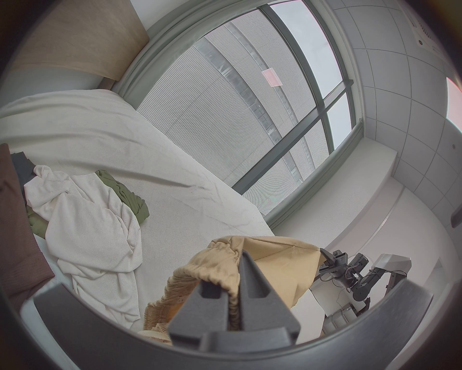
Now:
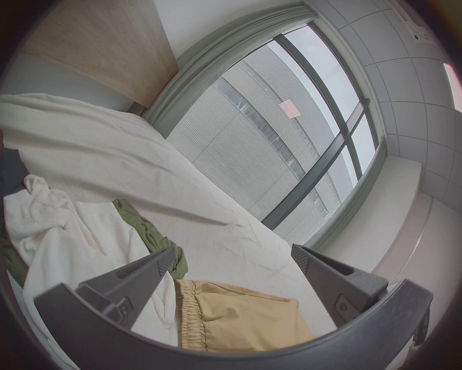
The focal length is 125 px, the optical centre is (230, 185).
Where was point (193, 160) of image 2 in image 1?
[165, 127]
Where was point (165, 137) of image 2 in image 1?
[136, 108]
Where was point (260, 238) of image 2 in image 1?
[226, 199]
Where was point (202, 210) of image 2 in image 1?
[168, 173]
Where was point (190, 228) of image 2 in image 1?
[155, 188]
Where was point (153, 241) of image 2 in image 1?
[124, 195]
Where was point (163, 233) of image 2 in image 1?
[131, 191]
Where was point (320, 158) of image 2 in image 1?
[294, 127]
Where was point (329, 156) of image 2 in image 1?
[302, 127]
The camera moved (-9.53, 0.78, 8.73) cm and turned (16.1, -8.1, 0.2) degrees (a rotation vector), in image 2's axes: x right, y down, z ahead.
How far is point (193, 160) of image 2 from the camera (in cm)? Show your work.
Same point in image 1: (165, 127)
Lens distortion: too large to triangulate
Depth ≈ 103.3 cm
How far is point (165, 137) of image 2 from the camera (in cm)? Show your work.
Same point in image 1: (136, 108)
Lens distortion: too large to triangulate
Depth ≈ 86.7 cm
